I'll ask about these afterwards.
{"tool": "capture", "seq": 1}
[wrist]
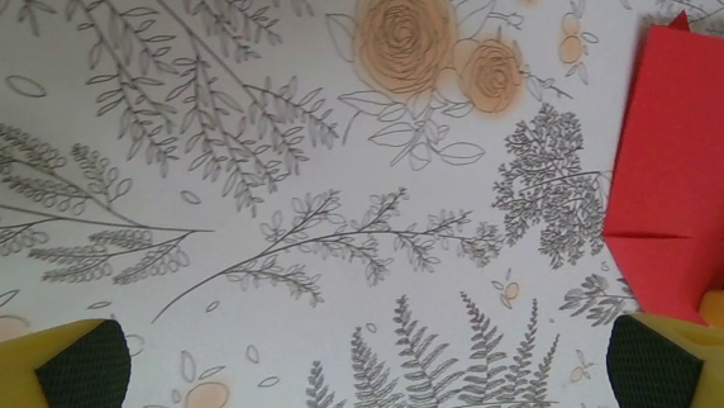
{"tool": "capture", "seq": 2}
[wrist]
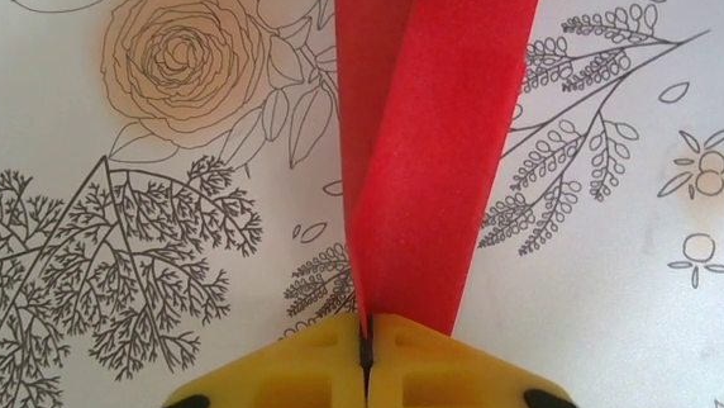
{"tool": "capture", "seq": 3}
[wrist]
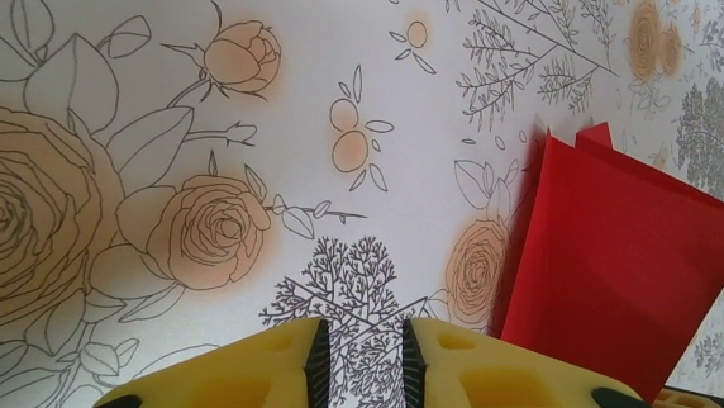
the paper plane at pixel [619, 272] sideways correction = Right by 4.0 inches.
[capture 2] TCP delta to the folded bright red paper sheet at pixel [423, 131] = Right by 0.4 inches, up by 1.3 inches, forward by 0.9 inches.
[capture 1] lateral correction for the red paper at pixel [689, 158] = Right by 6.4 inches.
